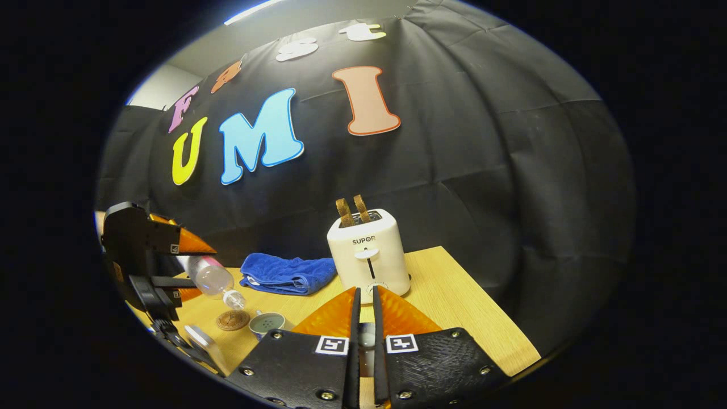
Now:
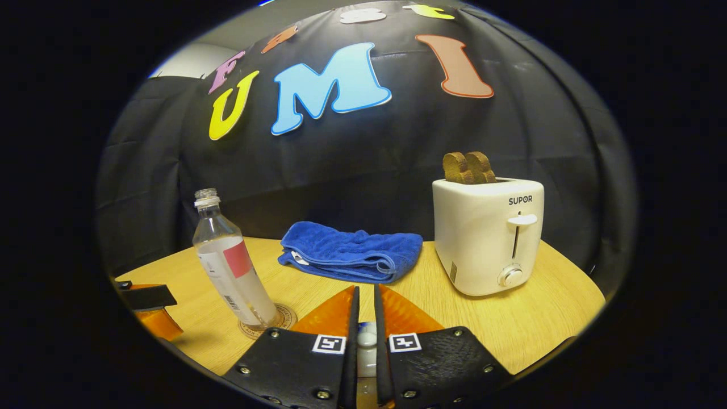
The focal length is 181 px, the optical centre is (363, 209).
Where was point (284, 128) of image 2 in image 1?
[230, 179]
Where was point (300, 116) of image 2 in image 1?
[240, 168]
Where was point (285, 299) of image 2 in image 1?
[244, 309]
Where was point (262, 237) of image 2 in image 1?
[227, 266]
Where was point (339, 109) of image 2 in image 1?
[267, 163]
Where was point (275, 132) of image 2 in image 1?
[223, 181]
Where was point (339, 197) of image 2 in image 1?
[277, 232]
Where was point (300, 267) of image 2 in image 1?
[254, 287]
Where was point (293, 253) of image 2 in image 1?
[248, 277]
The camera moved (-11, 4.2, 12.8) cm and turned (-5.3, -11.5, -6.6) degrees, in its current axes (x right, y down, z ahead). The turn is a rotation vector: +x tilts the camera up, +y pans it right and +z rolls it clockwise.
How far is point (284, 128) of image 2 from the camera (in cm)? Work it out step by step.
In image 1: (230, 179)
Lens distortion: too large to triangulate
Depth by eye: about 42.9 cm
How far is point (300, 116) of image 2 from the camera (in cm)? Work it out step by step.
In image 1: (240, 168)
Lens distortion: too large to triangulate
Depth by eye: about 41.0 cm
